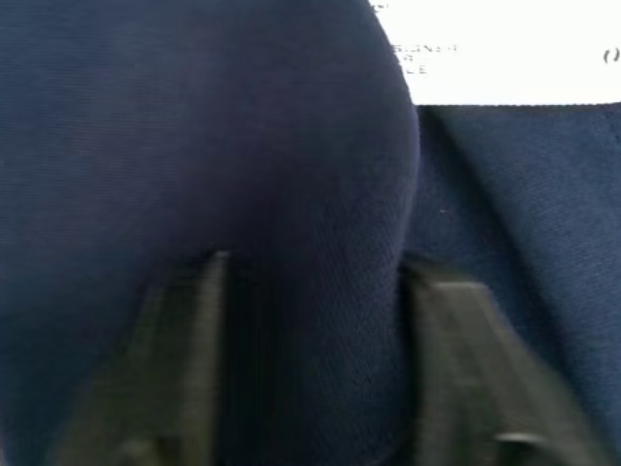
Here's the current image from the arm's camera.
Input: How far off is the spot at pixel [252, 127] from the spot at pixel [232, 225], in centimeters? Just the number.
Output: 1.8
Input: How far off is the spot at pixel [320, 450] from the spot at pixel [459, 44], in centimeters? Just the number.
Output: 8.4
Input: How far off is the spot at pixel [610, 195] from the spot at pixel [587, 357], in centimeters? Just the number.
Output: 2.9
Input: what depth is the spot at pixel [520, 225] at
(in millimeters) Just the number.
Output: 99
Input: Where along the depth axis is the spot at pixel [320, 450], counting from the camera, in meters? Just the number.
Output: 0.082
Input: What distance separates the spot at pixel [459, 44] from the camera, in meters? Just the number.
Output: 0.114
